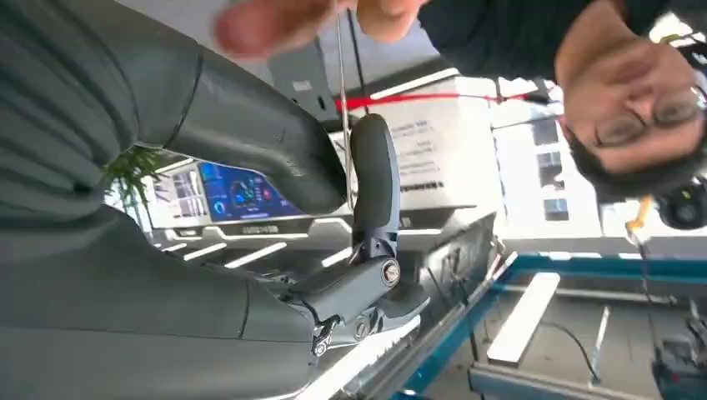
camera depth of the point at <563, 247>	13.1 feet
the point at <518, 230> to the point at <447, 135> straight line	4.7 feet
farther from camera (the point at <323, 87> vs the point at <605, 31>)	The point at <323, 87>
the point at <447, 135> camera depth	14.6 feet
